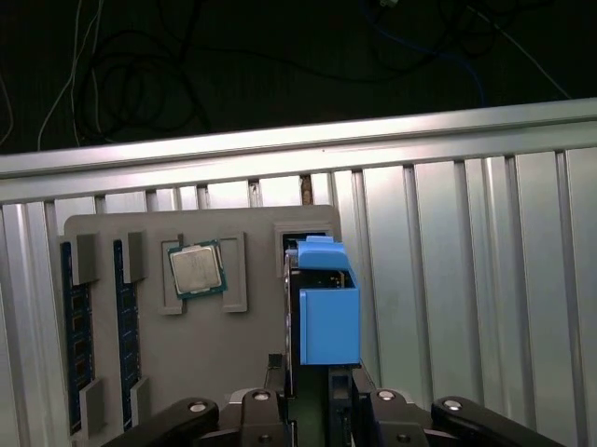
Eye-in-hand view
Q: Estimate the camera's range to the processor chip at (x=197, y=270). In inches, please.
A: 10.4 in
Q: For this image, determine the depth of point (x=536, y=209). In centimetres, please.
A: 28.5 cm
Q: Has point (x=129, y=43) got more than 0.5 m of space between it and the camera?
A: yes
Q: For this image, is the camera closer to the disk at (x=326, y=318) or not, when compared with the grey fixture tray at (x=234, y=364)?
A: yes
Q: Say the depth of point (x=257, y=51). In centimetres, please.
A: 106.8 cm
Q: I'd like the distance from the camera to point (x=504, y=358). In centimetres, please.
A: 28.8 cm
